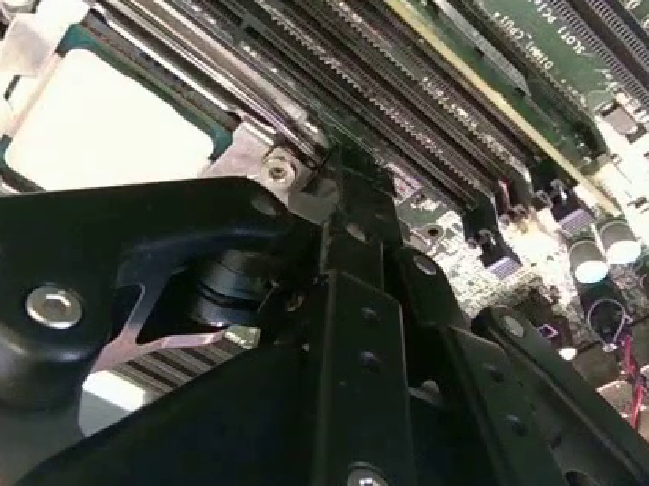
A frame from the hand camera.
Query: What depth would a depth sensor at the camera report for the spot at pixel (128,3)? Reply in plain English.
Result: I'd estimate 12.9 cm.
Query: How far do you reckon the spot at pixel (320,162) is from the spot at pixel (92,216)? Reply in plain English.
Result: Estimated: 7.4 cm.
Query: In the actual world, the spot at pixel (623,228) is how far from the spot at pixel (227,131)? Reply in plain English.
Result: About 10.3 cm, straight-line.
Query: In this picture, how far from the camera is the spot at pixel (92,216)? Reply in plain English.
Result: The camera is 9.0 cm from the spot at pixel (92,216).
